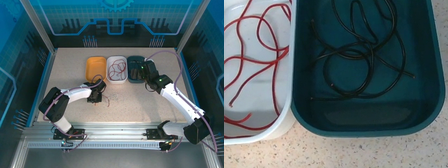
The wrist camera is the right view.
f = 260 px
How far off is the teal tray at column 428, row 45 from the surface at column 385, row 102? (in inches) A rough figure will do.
3
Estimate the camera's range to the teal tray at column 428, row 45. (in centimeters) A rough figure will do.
29
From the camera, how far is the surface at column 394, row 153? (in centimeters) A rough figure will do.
31
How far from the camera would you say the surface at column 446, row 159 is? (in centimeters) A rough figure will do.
29
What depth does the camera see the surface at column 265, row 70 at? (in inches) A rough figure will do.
14
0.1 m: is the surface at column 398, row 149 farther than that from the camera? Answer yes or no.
yes
